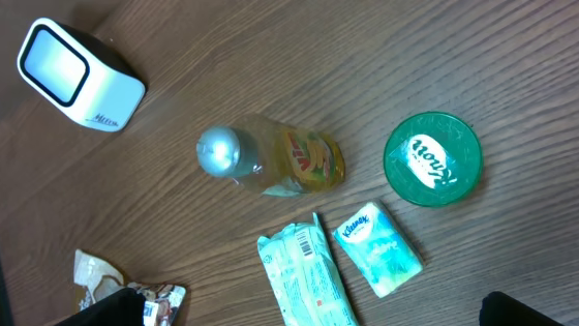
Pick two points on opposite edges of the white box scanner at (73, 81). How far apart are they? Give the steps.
Physical size ≈ 10.1 cm
Opposite edges: (55, 105), (103, 44)
Apparent size = sqrt((103 - 55)^2 + (105 - 44)^2) = 78 px
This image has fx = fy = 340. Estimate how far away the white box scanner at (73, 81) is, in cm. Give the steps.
Depth = focal length * physical size / apparent size = 340 * 10.1 / 78 = 44.0 cm
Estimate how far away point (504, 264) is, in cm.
28.1
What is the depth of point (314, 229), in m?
0.33
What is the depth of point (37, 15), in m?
0.45
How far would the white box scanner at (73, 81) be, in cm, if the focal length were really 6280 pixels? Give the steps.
Depth = focal length * physical size / apparent size = 6280 * 10.1 / 78 = 813.2 cm
